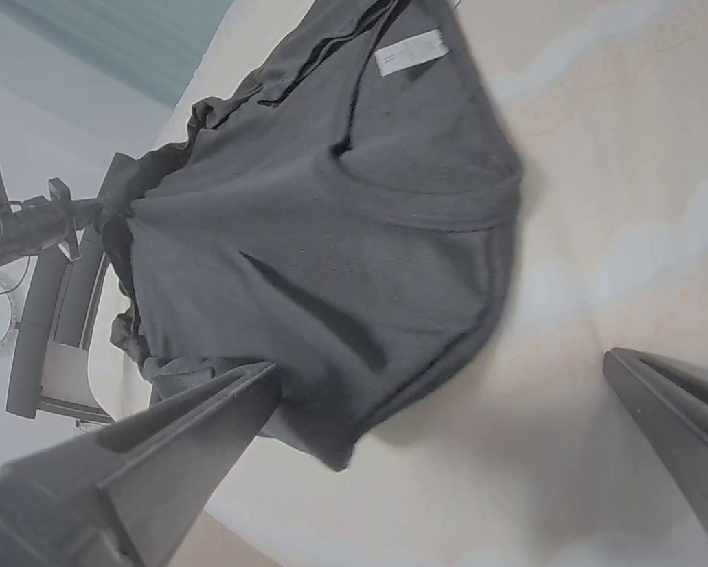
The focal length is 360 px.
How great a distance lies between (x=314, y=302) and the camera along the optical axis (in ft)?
0.444

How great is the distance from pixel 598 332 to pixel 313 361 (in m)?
0.094

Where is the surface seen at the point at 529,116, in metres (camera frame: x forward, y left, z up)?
(0.097, -0.057, 0.053)

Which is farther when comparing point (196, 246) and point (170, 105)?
point (170, 105)

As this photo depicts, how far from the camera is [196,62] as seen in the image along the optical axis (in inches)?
71.78

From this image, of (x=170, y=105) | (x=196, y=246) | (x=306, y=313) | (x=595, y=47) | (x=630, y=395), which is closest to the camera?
(x=630, y=395)

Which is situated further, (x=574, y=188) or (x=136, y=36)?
(x=136, y=36)

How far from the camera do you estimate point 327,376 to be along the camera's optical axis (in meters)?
0.131

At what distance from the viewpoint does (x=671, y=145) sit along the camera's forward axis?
62mm

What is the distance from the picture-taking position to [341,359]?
0.418ft

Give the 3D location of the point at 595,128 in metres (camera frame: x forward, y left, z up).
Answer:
(0.079, -0.069, 0.042)

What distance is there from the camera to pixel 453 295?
0.107m

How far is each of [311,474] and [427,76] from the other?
0.175 m

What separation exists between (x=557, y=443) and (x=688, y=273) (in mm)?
51

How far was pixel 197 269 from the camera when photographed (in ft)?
0.591

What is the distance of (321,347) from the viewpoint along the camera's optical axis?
13.1cm

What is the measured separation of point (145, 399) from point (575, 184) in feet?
1.324

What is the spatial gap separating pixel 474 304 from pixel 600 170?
0.053 metres

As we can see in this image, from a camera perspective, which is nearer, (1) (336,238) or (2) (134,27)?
(1) (336,238)

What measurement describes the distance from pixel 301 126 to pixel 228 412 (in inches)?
6.52

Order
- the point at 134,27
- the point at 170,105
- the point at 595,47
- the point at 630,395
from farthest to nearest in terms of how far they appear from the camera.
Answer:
the point at 170,105
the point at 134,27
the point at 595,47
the point at 630,395

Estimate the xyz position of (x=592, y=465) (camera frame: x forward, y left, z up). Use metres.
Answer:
(0.069, -0.052, -0.046)

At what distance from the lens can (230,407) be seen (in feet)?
0.283
